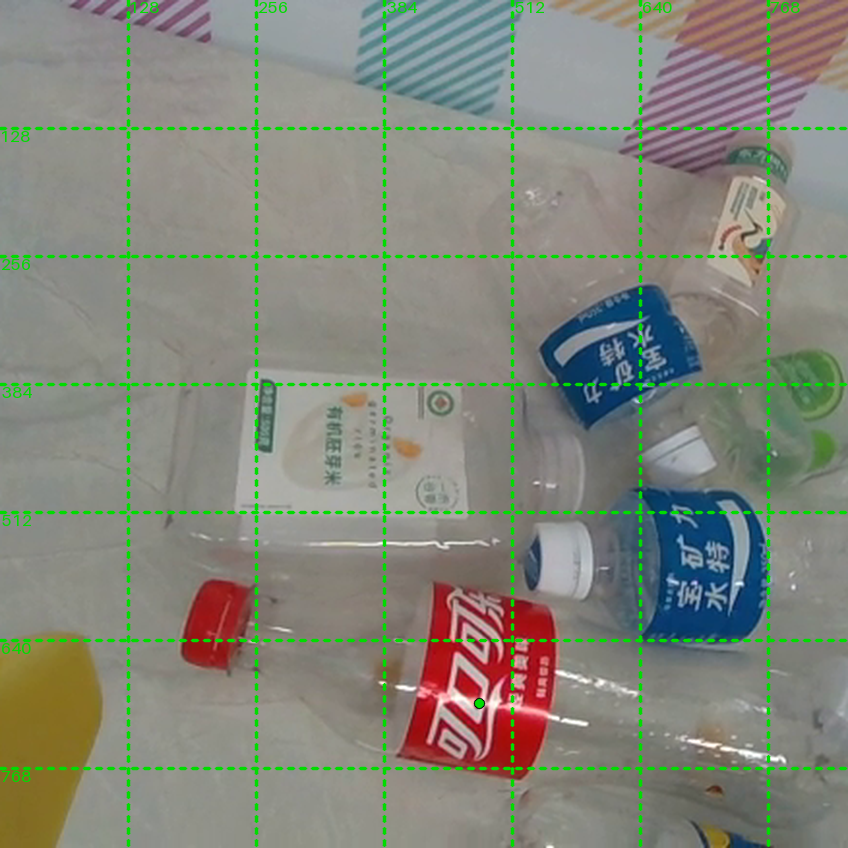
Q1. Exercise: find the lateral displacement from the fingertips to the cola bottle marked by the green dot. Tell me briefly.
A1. Close to 0.2 centimetres to the right.

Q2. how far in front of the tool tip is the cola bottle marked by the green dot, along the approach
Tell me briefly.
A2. Approximately 11.0 centimetres.

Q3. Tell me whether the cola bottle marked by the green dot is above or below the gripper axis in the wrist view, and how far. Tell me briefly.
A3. 13.1 centimetres down in the wrist view.

